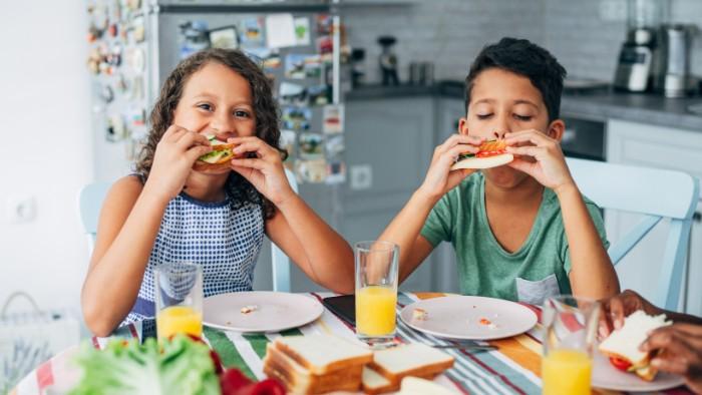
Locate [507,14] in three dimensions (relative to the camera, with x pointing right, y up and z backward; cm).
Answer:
(72, 84, -416)

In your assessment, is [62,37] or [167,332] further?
[62,37]

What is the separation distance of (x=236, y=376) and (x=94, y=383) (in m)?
0.15

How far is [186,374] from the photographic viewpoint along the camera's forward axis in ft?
3.08

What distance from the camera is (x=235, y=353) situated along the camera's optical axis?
1310mm

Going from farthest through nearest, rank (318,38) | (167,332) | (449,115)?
1. (449,115)
2. (318,38)
3. (167,332)

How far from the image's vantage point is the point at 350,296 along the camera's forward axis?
1586mm

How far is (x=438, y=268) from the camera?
152 inches

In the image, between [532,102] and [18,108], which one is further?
[18,108]

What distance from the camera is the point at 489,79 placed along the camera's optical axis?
1866mm

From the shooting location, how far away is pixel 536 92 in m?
1.86

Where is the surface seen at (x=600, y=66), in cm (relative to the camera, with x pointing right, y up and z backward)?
(107, 56, -391)

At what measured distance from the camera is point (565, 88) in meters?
3.46

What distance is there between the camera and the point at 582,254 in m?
1.61

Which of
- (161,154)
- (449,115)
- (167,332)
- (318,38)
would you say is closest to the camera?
(167,332)

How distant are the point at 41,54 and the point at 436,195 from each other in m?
1.95

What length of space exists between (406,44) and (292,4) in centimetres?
119

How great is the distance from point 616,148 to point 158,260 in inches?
72.5

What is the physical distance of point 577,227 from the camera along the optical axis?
1.63 metres

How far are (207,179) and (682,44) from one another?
7.24 feet

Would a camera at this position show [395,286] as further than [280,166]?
No

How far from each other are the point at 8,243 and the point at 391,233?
1924 mm

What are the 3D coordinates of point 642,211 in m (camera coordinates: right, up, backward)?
(0.63, -0.03, -1.97)
